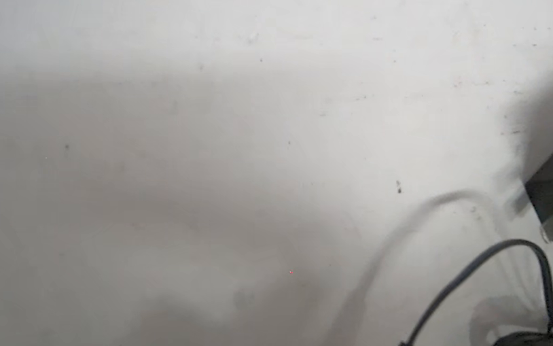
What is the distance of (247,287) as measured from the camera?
0.118m

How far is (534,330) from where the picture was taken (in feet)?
0.538

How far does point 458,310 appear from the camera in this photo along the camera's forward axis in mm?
149

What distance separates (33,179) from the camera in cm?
10.0

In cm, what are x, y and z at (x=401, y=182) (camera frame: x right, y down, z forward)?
(4.0, 0.3, 14.3)

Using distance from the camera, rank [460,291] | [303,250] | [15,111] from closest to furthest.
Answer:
1. [15,111]
2. [303,250]
3. [460,291]

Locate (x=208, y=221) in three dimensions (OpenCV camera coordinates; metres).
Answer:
(-0.017, 0.011, 0.115)

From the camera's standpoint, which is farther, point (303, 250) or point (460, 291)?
point (460, 291)

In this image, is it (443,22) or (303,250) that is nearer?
(303,250)

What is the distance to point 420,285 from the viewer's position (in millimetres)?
142

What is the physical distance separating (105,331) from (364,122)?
0.287 ft

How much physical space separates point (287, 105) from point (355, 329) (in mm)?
63

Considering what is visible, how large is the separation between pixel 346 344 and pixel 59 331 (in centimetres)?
7.3

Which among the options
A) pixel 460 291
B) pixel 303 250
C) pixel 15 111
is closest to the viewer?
pixel 15 111

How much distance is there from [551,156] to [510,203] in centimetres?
3.2

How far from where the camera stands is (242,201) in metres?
0.120

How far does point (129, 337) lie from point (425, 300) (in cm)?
8.8

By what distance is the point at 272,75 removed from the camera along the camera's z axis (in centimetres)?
12.7

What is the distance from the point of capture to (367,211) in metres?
0.136

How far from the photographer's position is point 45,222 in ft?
0.329

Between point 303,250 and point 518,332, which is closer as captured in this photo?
point 303,250

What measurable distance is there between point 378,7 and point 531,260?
0.340 feet

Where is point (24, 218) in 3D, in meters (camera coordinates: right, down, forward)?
(-0.052, 0.009, 0.099)
